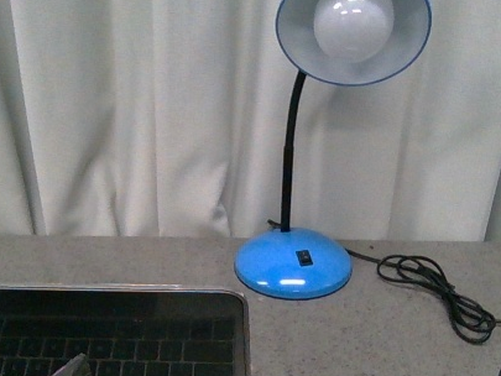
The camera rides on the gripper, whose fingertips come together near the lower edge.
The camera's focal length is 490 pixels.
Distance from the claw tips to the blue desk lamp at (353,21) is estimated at 335 mm.
